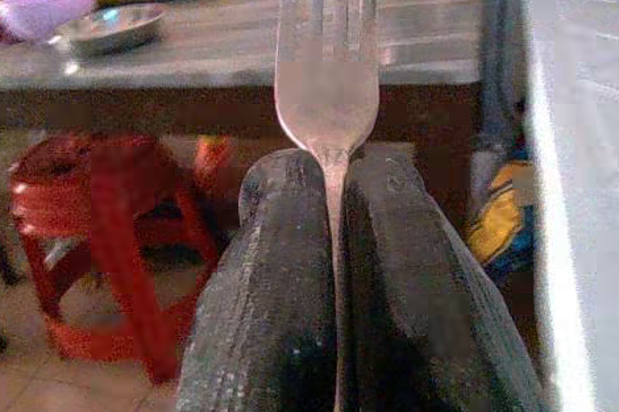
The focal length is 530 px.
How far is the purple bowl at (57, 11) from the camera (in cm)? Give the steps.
Actual size ≈ 13.4 cm
Endpoints: (0, 22), (95, 5)
Apparent size = √((95 − 0)² + (22 − 5)²) = 97 px
Distance from the camera = focal length × actual size ÷ apparent size = 530 × 13.4 ÷ 97 = 73.2 cm
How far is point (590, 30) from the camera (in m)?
0.526
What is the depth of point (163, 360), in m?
1.063
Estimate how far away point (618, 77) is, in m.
0.413
